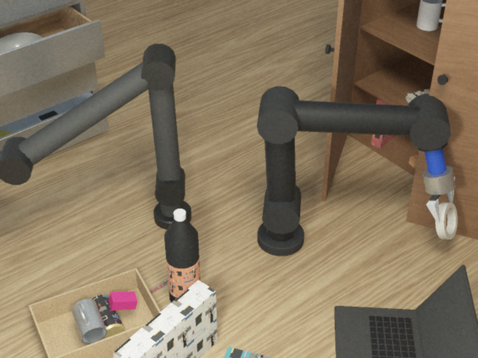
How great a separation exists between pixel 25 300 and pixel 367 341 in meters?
0.934

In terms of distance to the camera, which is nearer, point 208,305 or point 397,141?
point 208,305

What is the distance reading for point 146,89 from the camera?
201.4 cm

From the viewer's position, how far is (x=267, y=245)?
222.7cm

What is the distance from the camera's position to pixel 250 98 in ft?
9.507

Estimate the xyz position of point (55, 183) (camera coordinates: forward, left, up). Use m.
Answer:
(2.503, 0.601, -0.013)

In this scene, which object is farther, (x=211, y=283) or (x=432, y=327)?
(x=211, y=283)

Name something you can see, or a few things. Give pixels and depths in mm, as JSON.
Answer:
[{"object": "block", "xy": [122, 300], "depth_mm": 1990}]

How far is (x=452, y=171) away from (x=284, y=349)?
67.2 cm

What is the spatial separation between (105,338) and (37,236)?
493 mm

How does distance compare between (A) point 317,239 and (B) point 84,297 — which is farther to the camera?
(A) point 317,239

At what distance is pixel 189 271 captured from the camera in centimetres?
199.5

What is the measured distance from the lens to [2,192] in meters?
2.465

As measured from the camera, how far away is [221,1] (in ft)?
11.605

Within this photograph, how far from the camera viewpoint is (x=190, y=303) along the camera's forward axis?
72.29 inches

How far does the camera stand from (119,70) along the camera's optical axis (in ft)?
10.027

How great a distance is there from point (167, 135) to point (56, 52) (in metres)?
0.506

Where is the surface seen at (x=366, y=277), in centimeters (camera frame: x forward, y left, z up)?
(217.0, -36.2, -28.1)
